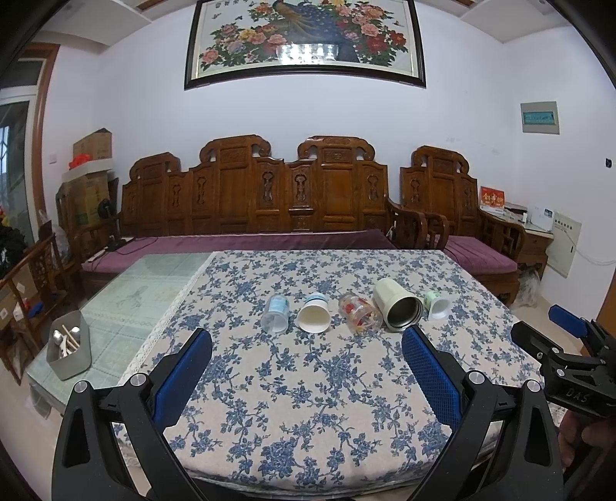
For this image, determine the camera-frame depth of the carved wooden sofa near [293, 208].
That's 1539 millimeters.
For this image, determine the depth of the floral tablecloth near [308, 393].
That's 353 millimeters.
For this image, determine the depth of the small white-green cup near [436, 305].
That's 511 millimeters.
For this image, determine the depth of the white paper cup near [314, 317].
That's 492 millimeters.
